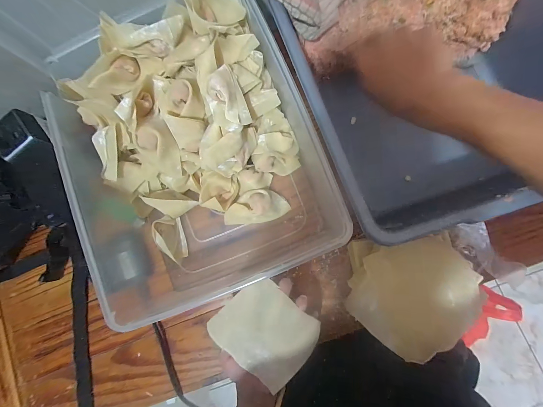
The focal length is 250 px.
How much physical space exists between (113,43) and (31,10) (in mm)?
77

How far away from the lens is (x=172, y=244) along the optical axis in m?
0.38

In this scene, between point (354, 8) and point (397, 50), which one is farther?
point (354, 8)

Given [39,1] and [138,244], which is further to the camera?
[138,244]

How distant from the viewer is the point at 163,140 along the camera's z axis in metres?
0.32

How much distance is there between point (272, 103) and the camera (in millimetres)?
339

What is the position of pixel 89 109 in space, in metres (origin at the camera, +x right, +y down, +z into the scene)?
(-0.234, -0.121, 0.317)

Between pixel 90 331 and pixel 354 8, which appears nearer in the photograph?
pixel 354 8

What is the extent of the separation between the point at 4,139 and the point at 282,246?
1.257ft

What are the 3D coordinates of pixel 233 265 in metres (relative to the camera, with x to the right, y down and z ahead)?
(-0.060, 0.097, 0.387)

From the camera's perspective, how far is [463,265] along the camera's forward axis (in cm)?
29.0

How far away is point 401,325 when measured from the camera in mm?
290

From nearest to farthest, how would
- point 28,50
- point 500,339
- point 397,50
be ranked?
point 397,50 < point 28,50 < point 500,339

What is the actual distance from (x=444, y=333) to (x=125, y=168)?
45.6cm

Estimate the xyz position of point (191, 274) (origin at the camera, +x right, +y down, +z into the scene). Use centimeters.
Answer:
(-12.8, 11.4, 39.5)

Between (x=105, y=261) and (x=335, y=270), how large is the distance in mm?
320

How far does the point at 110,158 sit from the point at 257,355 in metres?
0.32

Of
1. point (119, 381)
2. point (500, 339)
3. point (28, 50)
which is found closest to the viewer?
point (28, 50)

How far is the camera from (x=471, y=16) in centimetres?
30.7

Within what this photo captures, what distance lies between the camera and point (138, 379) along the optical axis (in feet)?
1.31

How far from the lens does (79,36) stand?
0.31 metres

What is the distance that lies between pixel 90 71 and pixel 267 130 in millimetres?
225

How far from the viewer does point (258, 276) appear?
0.27 metres
